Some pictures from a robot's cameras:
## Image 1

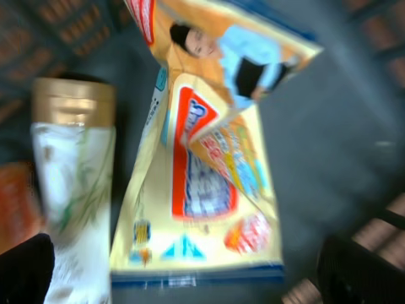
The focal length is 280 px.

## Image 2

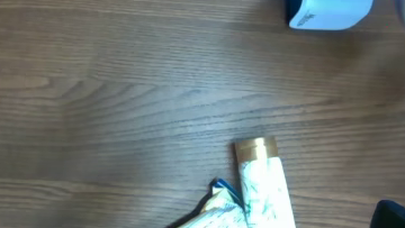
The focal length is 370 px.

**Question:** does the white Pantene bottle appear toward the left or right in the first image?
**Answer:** left

